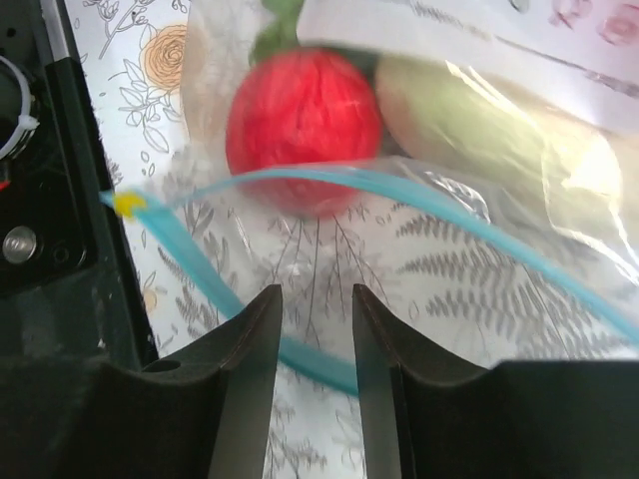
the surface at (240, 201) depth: 204 mm
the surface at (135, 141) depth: 216 mm
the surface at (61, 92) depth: 228 mm
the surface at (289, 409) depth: 188 mm
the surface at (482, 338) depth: 180 mm
